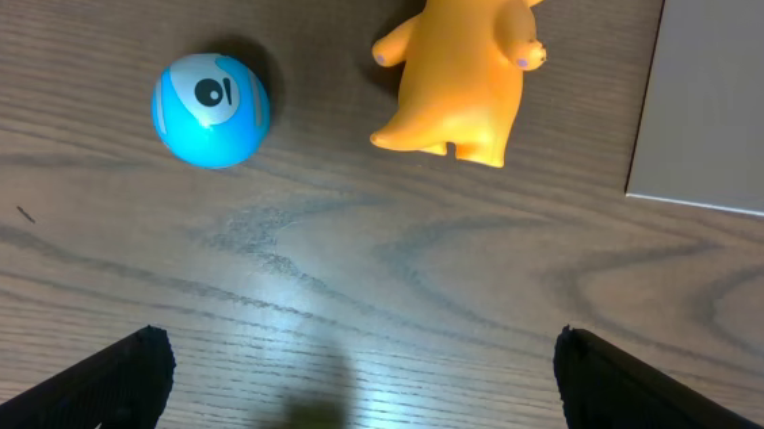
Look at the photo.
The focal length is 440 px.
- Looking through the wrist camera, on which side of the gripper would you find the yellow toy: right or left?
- right
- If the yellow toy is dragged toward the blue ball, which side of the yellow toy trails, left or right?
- right
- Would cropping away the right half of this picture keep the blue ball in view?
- yes
